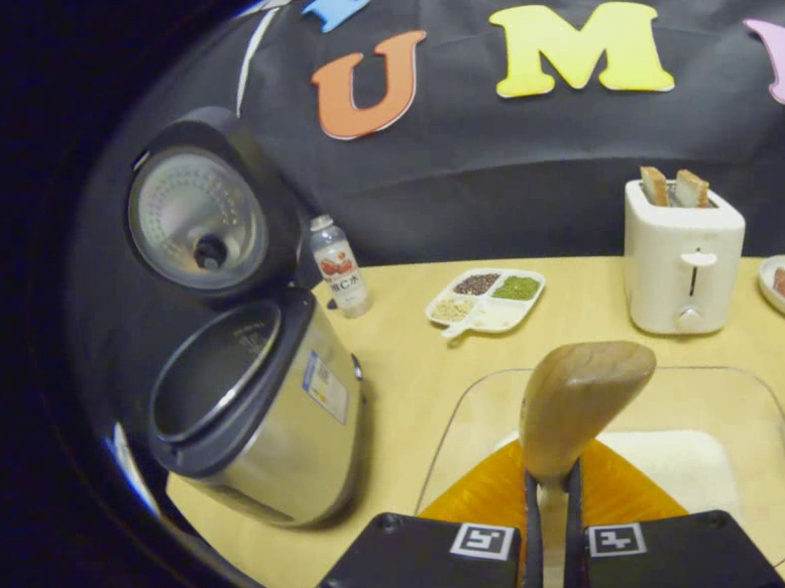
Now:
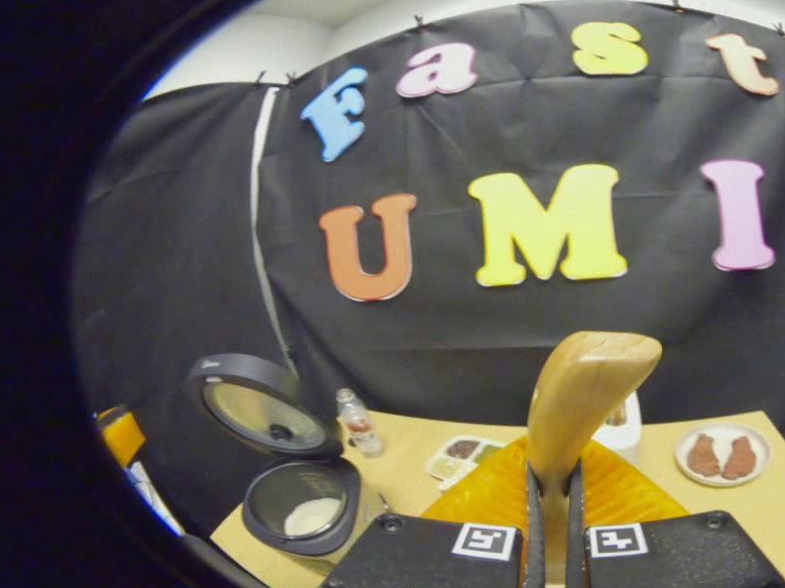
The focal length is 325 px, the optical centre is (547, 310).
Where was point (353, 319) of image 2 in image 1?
[341, 160]
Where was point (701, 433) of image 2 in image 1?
[778, 267]
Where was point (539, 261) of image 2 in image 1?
[572, 72]
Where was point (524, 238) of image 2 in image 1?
[554, 52]
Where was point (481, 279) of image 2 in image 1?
[502, 91]
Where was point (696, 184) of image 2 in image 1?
[741, 32]
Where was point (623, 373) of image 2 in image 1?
moved
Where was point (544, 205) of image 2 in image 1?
[576, 27]
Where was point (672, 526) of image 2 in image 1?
on the gripper
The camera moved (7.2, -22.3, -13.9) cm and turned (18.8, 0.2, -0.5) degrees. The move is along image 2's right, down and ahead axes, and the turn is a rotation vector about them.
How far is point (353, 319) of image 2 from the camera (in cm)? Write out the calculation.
Same point in image 1: (341, 160)
Lens distortion: too large to triangulate
Depth ≈ 81.5 cm
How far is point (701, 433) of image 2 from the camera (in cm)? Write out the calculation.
Same point in image 1: (778, 267)
Lens distortion: too large to triangulate
Depth ≈ 60.6 cm
